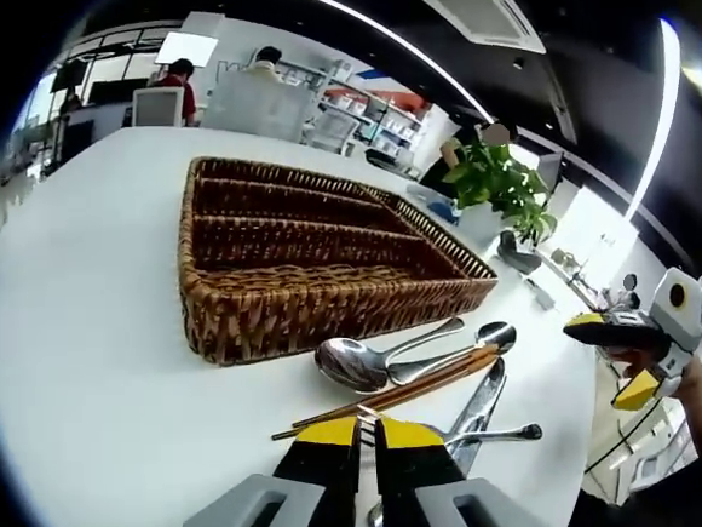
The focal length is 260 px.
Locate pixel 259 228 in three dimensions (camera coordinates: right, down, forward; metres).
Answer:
(-0.066, -0.026, 0.175)

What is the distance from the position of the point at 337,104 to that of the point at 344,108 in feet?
0.45

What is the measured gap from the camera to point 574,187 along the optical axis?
303.8 centimetres

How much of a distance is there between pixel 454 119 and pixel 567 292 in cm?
482.5

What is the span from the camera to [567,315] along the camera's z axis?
0.56 meters

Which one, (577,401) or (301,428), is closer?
(301,428)

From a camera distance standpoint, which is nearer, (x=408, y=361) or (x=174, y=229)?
(x=408, y=361)

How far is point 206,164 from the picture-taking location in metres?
0.25

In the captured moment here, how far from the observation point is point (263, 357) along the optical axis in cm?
13.4

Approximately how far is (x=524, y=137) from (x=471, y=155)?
4.52 meters

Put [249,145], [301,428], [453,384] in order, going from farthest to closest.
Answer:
[249,145] > [453,384] > [301,428]

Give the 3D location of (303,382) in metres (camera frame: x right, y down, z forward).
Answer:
(-0.028, 0.066, 0.132)

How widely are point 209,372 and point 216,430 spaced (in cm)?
3.3

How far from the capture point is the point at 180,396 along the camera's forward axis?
0.09 meters

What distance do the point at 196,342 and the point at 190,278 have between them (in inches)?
1.49

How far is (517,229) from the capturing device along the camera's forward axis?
626 millimetres

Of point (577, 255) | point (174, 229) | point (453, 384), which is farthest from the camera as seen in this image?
point (577, 255)

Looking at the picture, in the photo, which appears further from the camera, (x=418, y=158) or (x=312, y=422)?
(x=418, y=158)

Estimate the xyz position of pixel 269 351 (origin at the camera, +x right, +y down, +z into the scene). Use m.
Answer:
(-0.047, 0.049, 0.133)

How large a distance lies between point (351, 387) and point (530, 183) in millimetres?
685

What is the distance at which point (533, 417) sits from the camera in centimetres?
16.6

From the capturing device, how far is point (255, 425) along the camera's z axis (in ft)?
0.33

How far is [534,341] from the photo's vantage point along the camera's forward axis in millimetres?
303
